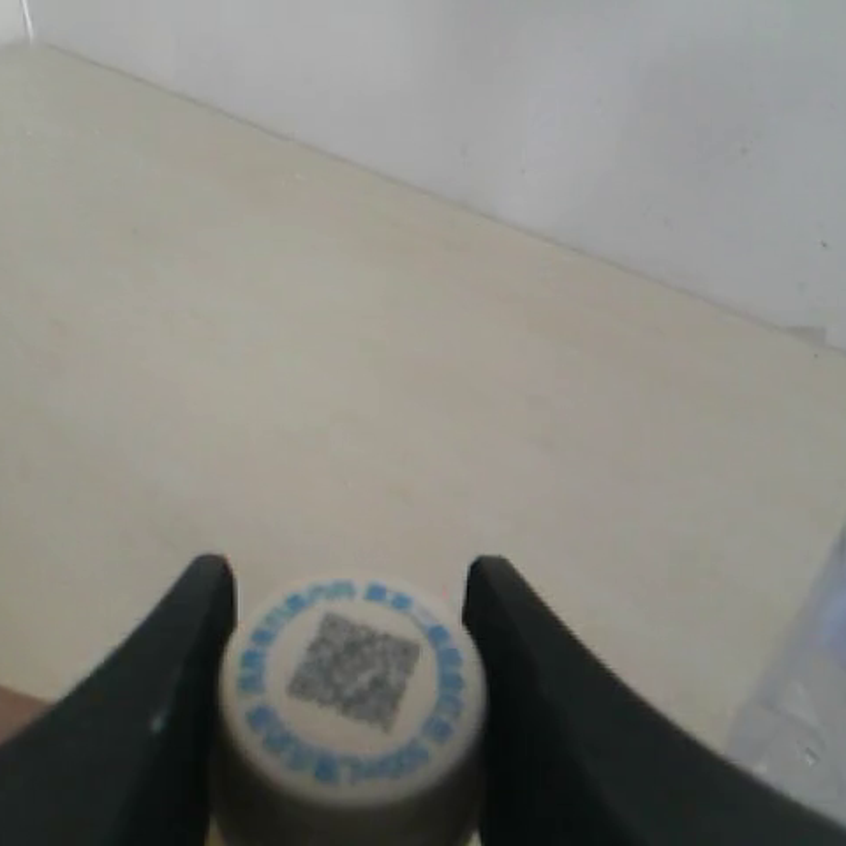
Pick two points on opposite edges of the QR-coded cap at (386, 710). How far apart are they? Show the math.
Actual span ≈ 2.7 cm
Edge pixels: (221, 710), (483, 710)
Apparent span = 483 − 221 = 262 px
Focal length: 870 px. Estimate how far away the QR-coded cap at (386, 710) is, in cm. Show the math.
Distance = focal length × actual span ÷ apparent span = 870 × 2.7 ÷ 262 = 9.0 cm
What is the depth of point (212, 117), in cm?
84.2
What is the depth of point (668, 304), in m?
0.623
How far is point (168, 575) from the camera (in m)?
0.418
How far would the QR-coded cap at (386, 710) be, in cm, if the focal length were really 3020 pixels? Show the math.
Distance = focal length × actual span ÷ apparent span = 3020 × 2.7 ÷ 262 = 31.1 cm
